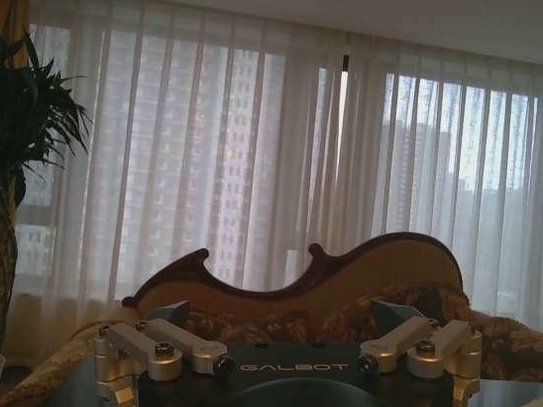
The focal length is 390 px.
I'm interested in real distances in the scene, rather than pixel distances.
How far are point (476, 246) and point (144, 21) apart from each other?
2660 millimetres

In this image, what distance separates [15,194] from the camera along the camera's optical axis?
1.790 m

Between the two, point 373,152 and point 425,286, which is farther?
point 373,152

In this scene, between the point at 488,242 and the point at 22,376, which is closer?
the point at 22,376

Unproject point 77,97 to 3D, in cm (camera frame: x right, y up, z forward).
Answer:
(-116.7, 63.8, 233.3)

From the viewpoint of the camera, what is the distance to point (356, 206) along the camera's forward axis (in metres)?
2.622

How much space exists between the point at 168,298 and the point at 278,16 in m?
1.727

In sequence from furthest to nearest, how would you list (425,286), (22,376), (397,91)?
(397,91)
(22,376)
(425,286)

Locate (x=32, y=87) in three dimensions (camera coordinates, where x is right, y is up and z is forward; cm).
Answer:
(-89.3, 43.3, 143.8)

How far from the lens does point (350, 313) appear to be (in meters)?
1.703

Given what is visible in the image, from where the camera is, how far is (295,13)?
2294 mm

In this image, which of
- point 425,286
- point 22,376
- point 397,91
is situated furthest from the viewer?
point 397,91

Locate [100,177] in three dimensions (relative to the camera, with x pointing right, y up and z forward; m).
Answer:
(-1.044, 0.157, 2.359)

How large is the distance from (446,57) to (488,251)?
1382mm

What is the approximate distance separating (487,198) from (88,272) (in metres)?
2.698

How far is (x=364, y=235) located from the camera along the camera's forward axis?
8.510 feet

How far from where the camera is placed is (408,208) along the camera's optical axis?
8.793 ft

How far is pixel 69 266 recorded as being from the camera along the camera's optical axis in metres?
2.315

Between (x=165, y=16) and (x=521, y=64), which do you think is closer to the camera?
(x=165, y=16)

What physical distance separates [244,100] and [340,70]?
26.98 inches

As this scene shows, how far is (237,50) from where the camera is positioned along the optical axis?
2526 millimetres

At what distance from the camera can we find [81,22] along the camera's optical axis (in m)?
2.390

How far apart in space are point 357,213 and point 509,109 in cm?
136.2
